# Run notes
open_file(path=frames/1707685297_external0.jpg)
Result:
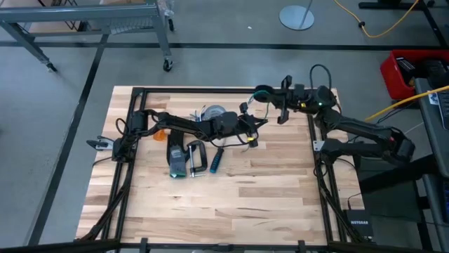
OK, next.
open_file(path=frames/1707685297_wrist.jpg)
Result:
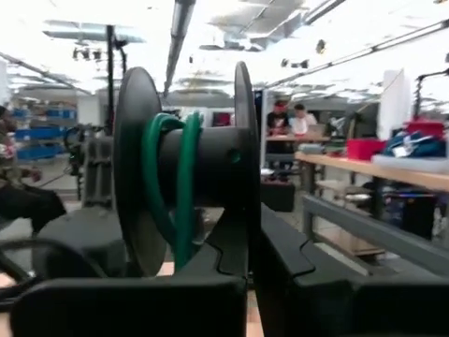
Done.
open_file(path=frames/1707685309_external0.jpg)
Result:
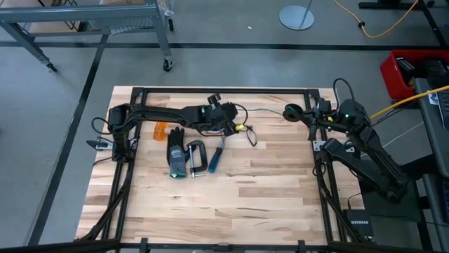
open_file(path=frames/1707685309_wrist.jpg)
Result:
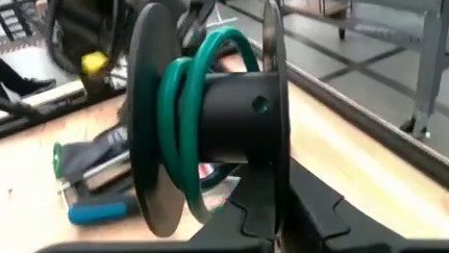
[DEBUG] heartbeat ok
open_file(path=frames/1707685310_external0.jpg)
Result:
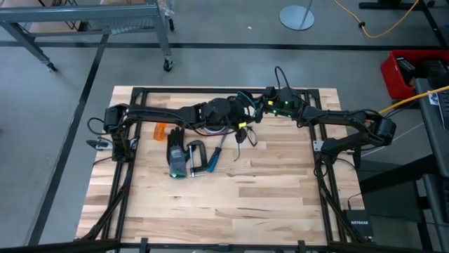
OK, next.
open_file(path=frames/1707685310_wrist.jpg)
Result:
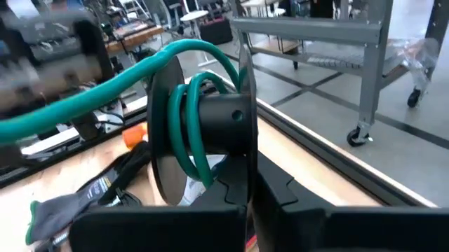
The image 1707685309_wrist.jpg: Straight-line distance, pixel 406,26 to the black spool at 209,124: 167 cm.
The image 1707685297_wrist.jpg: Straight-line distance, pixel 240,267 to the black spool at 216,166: 4 cm.
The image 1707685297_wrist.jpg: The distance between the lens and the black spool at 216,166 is 10 cm.
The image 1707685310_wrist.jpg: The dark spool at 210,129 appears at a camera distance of 10 cm.
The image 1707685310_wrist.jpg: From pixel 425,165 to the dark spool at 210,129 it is 150 cm.
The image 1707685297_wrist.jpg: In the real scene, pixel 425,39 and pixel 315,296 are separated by 533 cm, point to point.
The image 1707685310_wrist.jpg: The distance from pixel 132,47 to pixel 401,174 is 208 cm.
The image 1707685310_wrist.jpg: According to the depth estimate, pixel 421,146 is 126 cm from the camera.
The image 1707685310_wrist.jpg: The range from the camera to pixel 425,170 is 114 cm.
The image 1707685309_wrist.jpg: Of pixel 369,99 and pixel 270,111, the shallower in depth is pixel 270,111.
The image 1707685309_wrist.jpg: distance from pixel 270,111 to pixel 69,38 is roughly 30 cm
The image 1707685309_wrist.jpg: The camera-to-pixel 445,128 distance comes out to 158 cm.
